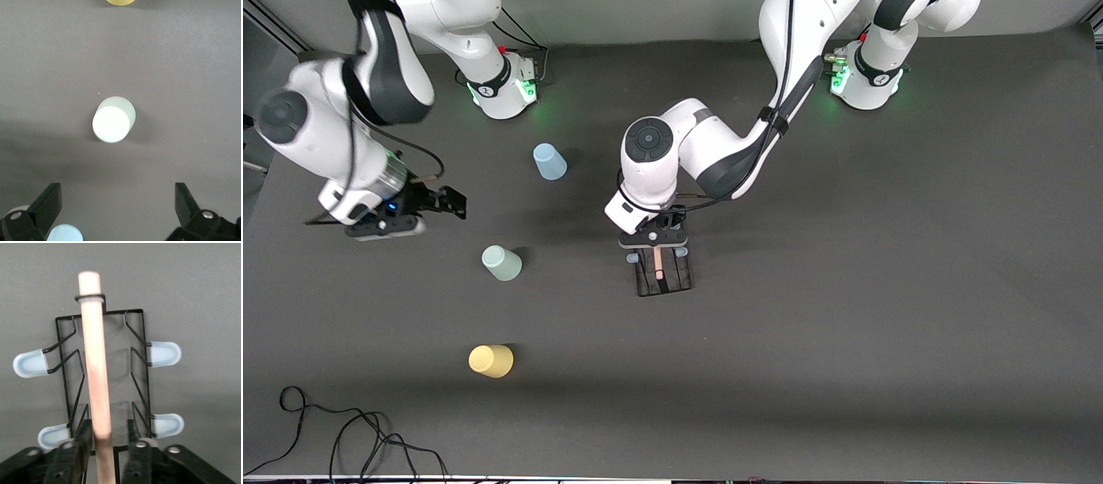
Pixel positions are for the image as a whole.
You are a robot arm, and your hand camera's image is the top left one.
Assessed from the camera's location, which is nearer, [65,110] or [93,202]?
[65,110]

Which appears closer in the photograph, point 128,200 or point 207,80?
point 207,80

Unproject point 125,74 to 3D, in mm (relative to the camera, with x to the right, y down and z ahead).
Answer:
(9, -85, 361)

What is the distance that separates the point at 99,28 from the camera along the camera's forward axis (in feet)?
1.147

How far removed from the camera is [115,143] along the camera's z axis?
1.262 ft

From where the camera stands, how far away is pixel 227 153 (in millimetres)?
375

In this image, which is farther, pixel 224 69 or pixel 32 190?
pixel 32 190

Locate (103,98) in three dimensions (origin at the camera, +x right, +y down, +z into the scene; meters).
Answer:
(-0.033, -0.041, 0.371)

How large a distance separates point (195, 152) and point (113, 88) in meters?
0.203

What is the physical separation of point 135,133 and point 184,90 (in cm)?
12.3

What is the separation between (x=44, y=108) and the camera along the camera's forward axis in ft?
1.249

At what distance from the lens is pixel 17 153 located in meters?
0.400

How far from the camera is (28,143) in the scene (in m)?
0.395

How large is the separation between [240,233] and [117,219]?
1.196 feet

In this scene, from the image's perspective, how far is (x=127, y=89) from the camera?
1.198 feet

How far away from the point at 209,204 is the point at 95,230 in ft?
0.820

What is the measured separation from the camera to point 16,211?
0.109 meters
